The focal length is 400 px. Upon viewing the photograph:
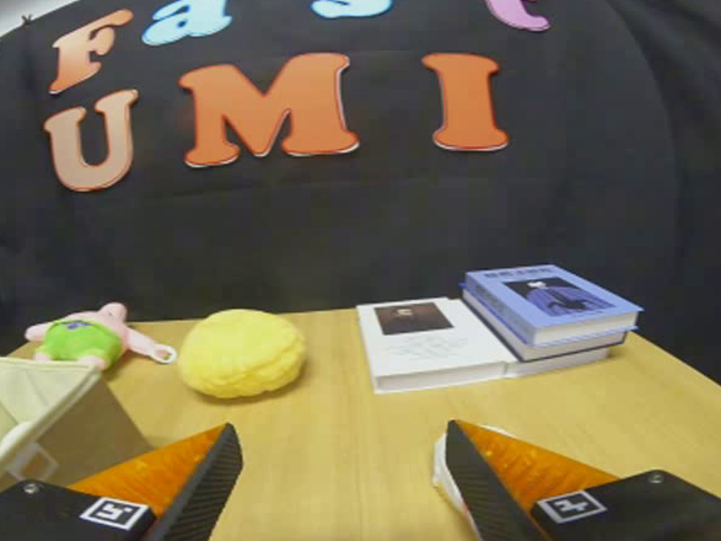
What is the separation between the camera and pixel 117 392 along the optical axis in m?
0.452

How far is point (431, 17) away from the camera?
0.730 metres

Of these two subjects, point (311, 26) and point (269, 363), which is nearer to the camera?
point (269, 363)

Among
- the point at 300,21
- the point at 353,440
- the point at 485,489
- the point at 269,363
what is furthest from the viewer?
the point at 300,21

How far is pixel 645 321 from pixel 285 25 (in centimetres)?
120.2

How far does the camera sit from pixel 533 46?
747 millimetres

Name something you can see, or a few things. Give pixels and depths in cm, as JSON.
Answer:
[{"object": "round yellow plush", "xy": [242, 353], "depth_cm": 41.7}, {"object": "small plush toy", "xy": [95, 337], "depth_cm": 47.2}, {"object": "white book", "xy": [431, 343], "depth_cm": 52.3}, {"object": "blue book", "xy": [549, 303], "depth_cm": 48.2}]

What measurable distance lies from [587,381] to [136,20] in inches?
48.46

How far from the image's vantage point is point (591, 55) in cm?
74.5

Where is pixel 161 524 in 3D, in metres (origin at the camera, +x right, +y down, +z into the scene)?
(-0.045, 0.066, 0.066)

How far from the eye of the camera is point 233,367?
1.342 feet

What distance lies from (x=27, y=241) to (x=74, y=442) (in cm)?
94.8

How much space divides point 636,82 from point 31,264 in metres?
1.701

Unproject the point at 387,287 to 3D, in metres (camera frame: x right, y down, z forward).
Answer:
(0.059, 0.041, 0.866)

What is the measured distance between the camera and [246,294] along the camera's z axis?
33.88 inches

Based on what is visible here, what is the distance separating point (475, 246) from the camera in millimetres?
853

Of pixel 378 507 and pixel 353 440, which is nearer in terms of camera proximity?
pixel 378 507

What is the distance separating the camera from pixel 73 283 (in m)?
0.844
